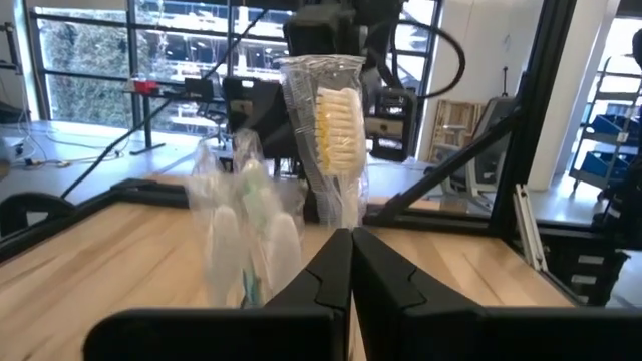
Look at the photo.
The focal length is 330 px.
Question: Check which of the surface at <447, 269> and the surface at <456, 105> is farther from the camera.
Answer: The surface at <456, 105>

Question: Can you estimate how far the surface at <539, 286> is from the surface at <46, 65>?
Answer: 18.8 ft

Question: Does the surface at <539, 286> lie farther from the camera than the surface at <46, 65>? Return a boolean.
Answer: False

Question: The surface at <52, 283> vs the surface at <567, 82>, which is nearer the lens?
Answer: The surface at <52, 283>

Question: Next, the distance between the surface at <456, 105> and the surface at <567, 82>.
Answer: 3.8 ft

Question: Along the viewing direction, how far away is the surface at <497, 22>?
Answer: 12.2 ft

